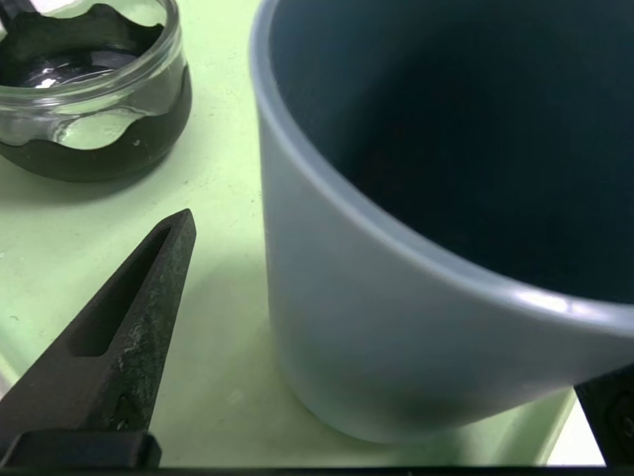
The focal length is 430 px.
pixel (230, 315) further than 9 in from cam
no
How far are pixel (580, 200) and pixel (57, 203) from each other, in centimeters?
17
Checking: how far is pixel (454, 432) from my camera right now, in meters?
0.13
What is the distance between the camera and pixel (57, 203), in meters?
0.16
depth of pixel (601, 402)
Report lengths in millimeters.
82
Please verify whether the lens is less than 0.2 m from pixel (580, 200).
yes
